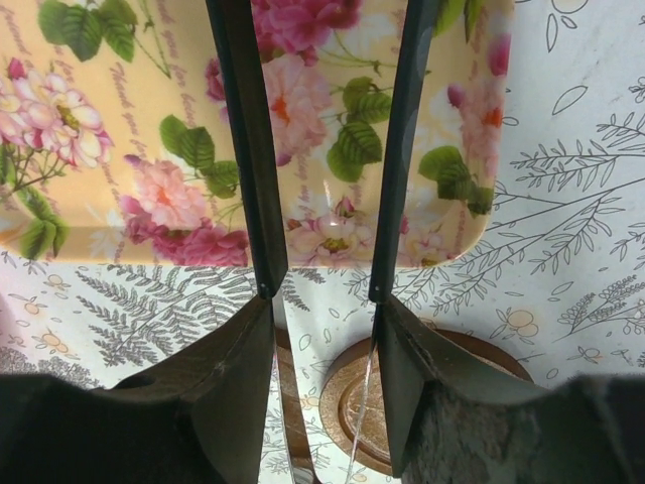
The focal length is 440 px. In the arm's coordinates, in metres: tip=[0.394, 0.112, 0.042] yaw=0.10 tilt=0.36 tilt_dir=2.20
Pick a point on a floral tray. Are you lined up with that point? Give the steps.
Floral tray: at (61, 93)
Going straight down, the gripper lands at: (336, 266)
Offset right in the picture ≈ -0.106 m
Offset up in the picture ≈ 0.058 m
Picture right, in the arm's axes = (cos(yaw), sin(yaw)) = (cos(0.10), sin(0.10)) = (0.995, 0.100)
Picture up, in the arm's axes = (-sin(yaw), cos(yaw)) = (-0.100, 0.995)
Move = offset right × picture right + offset up × picture up = -0.106 × (0.995, 0.100) + 0.058 × (-0.100, 0.995) = (-0.111, 0.047) m
Goal = tip + move = (0.394, 0.112) + (-0.111, 0.047) = (0.283, 0.159) m
Length of the move = √((-0.111)² + 0.047²) = 0.121 m
Lined up (within 0.02 m)? 0.121 ≥ 0.02, so no
